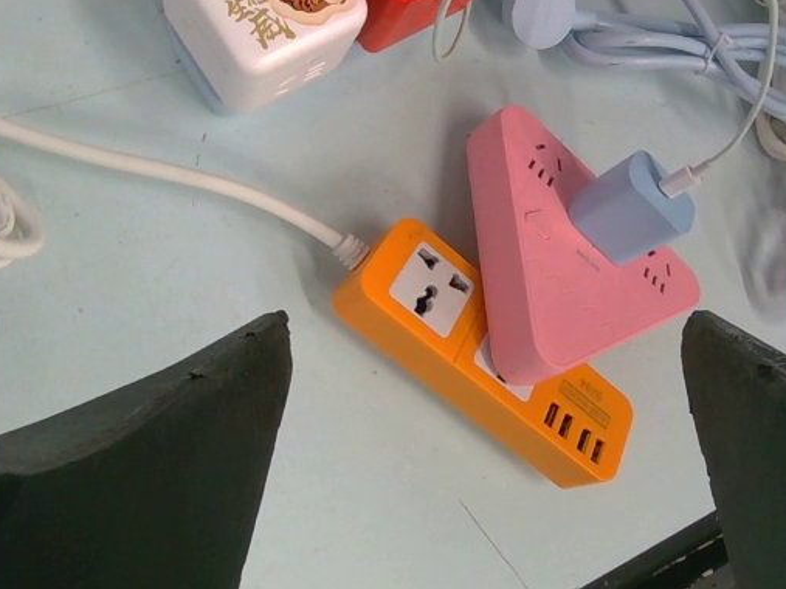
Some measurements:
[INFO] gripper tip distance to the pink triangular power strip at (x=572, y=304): 6 inches
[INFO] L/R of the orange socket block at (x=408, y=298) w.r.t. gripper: left
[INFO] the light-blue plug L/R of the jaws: right
